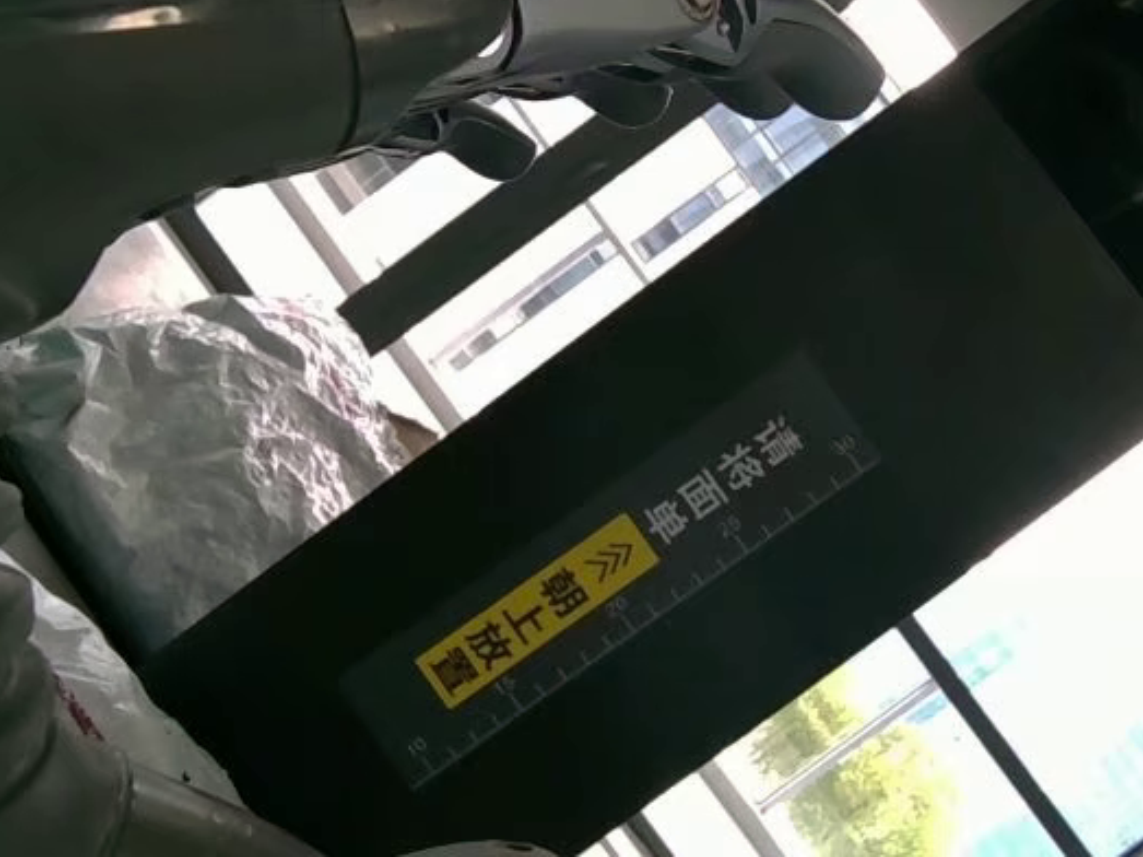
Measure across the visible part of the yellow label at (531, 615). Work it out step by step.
True size ~ 8.0 cm
Edge pixels: (433, 685), (644, 537)
Size in the image = sqrt((644 - 433)**2 + (685 - 537)**2) = 258 px
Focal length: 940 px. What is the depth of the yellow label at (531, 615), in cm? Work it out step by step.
Distance = focal length * true size / size in the image = 940 * 8.0 / 258 = 29.1 cm
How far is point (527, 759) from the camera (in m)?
0.285
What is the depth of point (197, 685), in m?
0.295
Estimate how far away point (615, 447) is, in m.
0.289
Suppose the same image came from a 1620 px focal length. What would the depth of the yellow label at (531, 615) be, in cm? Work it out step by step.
Distance = focal length * true size / size in the image = 1620 * 8.0 / 258 = 50.2 cm
